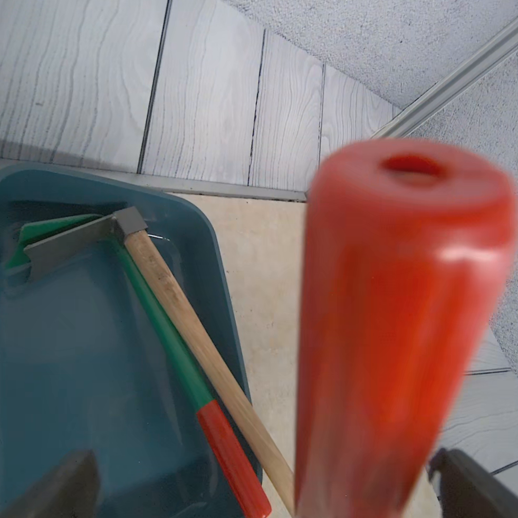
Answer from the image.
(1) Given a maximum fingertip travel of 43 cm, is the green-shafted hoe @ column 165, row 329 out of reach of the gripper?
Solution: no
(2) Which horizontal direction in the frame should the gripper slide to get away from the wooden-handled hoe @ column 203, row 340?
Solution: right
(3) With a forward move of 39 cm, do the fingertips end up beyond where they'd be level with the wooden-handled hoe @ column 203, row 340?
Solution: yes
